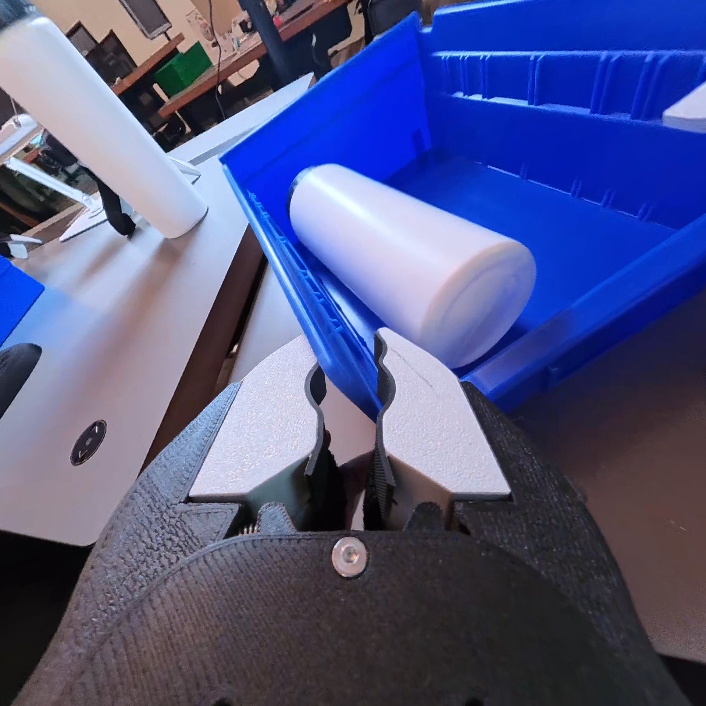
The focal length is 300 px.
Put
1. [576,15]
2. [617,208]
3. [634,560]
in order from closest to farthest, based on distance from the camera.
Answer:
1. [634,560]
2. [576,15]
3. [617,208]

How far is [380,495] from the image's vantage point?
0.14 meters

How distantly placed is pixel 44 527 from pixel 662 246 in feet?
1.22

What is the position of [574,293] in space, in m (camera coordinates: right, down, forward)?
(0.130, -0.035, 0.173)

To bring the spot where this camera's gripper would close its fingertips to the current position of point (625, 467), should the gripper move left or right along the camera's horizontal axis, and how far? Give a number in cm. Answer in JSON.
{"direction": "right", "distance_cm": 12.0}

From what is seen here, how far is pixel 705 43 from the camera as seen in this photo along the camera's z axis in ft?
0.41

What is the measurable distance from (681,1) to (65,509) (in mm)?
428

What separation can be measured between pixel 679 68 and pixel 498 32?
115mm

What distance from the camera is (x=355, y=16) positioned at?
184.6 centimetres

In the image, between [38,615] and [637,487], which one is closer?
[637,487]

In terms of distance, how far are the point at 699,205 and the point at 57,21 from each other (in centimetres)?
603.6

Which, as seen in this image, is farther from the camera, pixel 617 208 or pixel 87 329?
pixel 87 329

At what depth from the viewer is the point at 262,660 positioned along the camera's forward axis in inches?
1.55

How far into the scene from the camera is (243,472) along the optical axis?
2.64 inches

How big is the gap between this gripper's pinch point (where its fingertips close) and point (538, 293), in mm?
123

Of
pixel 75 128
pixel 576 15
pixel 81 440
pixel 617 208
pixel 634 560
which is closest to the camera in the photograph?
pixel 634 560

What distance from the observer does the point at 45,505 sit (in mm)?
212

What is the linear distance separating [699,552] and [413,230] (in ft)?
0.57

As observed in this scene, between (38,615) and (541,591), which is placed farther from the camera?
(38,615)

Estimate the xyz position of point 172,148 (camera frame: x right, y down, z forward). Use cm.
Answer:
(-124.6, -141.4, 204.7)

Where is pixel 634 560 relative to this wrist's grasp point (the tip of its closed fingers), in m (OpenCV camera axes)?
(0.110, 0.090, -0.029)

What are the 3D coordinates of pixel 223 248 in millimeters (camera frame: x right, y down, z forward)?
(-138, -111, 315)

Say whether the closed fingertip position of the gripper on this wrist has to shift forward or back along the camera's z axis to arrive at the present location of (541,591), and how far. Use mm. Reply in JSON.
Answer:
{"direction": "back", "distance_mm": 98}

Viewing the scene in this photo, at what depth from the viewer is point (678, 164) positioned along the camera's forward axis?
0.498 feet

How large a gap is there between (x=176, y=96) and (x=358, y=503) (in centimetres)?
219.7

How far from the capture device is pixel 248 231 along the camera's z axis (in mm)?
320

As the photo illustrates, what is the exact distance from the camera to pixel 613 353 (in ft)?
0.50
